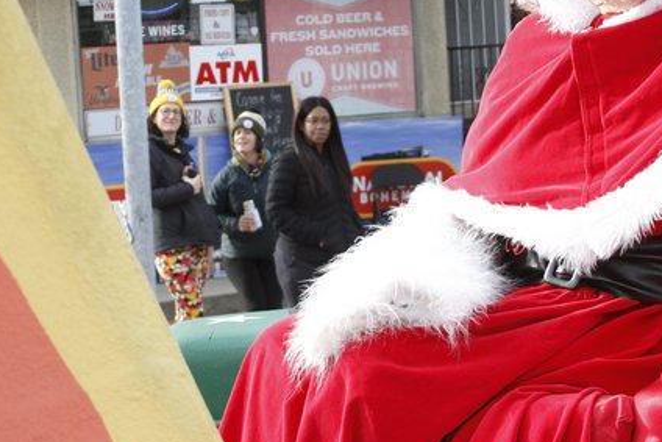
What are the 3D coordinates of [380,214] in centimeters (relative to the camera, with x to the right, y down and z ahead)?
(39, -5, 1194)

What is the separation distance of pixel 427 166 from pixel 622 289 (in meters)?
9.25

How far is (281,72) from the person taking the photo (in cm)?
1239

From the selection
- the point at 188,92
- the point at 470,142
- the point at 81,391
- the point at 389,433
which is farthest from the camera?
the point at 188,92

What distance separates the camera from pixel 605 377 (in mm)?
2913

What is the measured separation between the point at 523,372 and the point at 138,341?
194 cm

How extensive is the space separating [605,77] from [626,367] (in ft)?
2.06

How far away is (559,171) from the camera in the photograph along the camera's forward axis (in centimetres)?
320

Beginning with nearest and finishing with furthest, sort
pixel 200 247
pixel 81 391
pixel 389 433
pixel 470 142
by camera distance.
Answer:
pixel 81 391 < pixel 389 433 < pixel 470 142 < pixel 200 247

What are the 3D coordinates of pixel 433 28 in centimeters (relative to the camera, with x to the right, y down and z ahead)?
(88, -166, 1286)

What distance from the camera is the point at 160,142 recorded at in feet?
27.9

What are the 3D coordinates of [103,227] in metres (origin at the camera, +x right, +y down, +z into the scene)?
(-0.16, 0.00, 1.04)

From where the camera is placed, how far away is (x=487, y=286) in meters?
3.07

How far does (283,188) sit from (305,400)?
473cm

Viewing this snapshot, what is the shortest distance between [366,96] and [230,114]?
1326mm

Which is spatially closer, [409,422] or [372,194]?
[409,422]

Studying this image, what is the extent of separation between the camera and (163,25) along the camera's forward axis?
12.0m

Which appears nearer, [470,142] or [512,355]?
[512,355]

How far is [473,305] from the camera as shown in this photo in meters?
2.99

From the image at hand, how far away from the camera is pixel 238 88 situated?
12.0 metres

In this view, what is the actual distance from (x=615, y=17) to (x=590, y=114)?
215mm

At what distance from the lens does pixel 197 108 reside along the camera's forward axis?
12.0 metres
